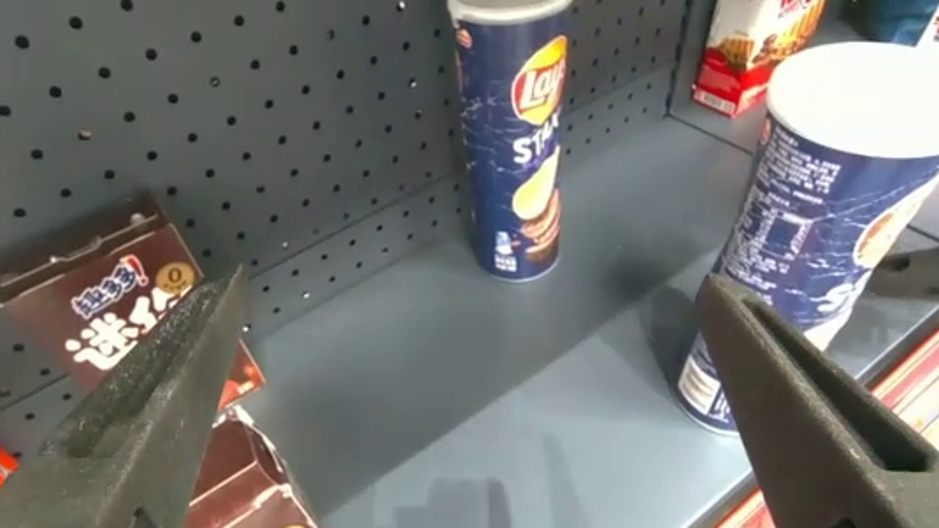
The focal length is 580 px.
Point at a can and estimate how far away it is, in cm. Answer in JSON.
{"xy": [873, 120], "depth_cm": 20.5}
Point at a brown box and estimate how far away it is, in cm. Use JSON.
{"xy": [93, 283], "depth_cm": 30.1}
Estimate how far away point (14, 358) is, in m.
0.354
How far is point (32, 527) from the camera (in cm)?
6.8
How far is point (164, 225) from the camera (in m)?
0.307
